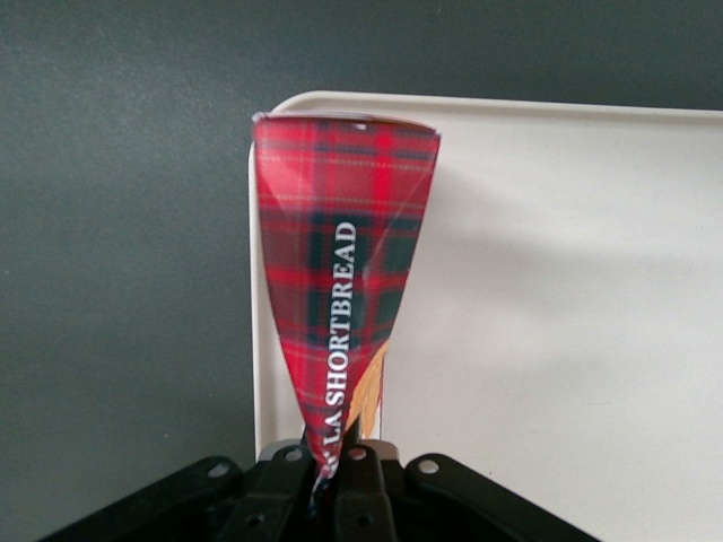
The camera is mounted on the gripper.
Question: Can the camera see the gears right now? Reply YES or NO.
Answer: NO

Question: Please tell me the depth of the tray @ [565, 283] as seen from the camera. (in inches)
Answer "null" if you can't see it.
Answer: 8.9

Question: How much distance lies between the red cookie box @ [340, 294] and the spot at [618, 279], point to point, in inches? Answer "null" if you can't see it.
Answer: 7.4

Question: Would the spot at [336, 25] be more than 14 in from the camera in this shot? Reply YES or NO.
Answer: NO

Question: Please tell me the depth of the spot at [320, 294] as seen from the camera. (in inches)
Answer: 3.8

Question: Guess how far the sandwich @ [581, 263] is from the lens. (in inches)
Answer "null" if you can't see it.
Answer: null

